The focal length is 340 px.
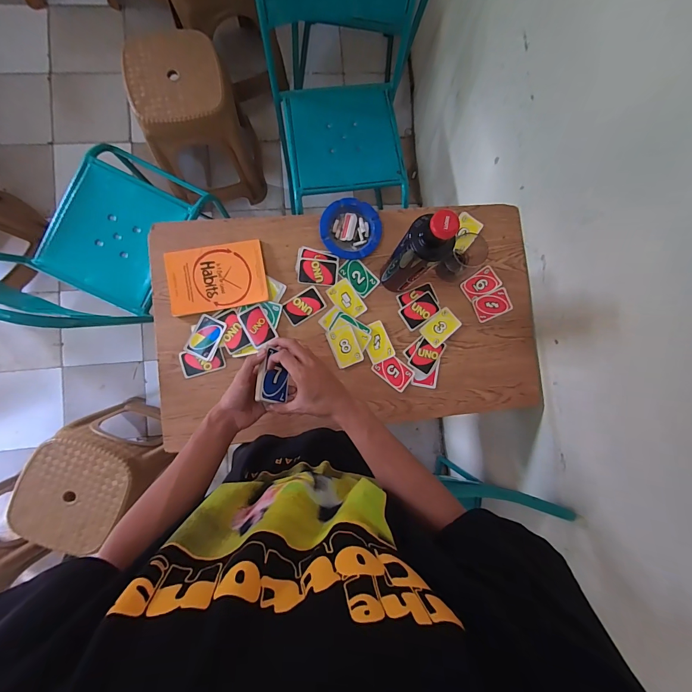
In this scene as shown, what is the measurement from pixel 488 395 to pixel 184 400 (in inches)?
25.20

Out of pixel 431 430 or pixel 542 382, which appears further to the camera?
pixel 431 430

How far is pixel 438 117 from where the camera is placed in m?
1.139

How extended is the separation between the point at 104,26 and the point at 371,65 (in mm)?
1080

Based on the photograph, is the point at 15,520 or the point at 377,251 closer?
the point at 377,251

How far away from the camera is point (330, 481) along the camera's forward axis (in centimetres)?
44.2

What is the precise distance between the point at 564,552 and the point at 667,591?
0.209 metres

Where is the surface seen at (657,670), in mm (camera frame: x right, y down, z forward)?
(473, 493, 514)

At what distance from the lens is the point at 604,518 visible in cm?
61.5

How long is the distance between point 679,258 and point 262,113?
4.628ft

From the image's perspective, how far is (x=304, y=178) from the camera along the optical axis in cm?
97.7

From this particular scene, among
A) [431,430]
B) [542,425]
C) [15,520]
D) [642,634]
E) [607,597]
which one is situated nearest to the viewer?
[642,634]

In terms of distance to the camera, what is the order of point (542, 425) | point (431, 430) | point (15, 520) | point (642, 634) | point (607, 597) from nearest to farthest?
point (642, 634)
point (607, 597)
point (542, 425)
point (15, 520)
point (431, 430)

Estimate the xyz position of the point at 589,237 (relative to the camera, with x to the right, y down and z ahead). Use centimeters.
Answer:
(43.2, -19.2, 59.9)

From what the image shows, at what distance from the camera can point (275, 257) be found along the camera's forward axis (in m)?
0.717

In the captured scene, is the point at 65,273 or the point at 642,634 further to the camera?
the point at 65,273

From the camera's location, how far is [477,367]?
0.743m

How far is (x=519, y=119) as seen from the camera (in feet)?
2.351

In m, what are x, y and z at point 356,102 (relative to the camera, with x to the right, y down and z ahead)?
(0.031, -0.731, 1.014)

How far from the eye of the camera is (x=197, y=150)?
1.320m

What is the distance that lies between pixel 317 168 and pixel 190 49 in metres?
0.465

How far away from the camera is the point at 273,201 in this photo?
1386 mm

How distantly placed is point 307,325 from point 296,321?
25 mm
